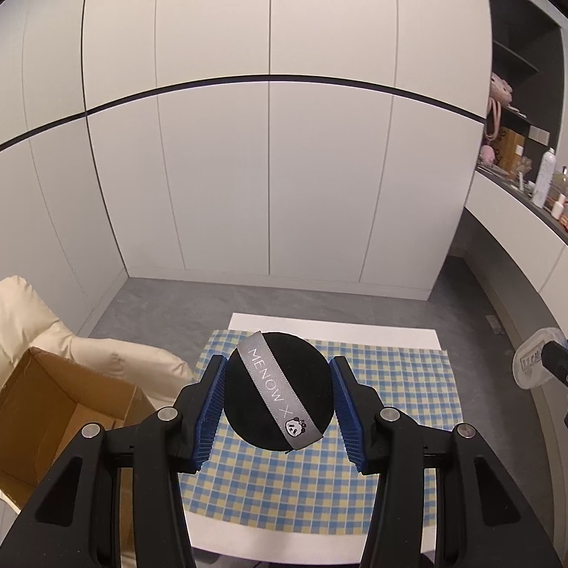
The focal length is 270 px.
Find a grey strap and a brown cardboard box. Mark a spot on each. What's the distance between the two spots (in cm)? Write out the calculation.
Grey strap: at (284, 405), depth ≈ 10.2 cm
Brown cardboard box: at (77, 395), depth ≈ 44.8 cm
Difference in the image plane ≈ 47.9 cm
Depth difference = 44.8 - 10.2 = 34.6 cm
Total distance = sqrt(difference in the image plane^2 + depth difference^2) = sqrt(47.9^2 + 34.6^2) = 59.1 cm
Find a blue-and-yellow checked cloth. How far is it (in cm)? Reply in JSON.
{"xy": [311, 490], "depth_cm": 37.5}
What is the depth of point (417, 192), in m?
0.999
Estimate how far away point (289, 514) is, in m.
0.341
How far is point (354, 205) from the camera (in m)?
1.089
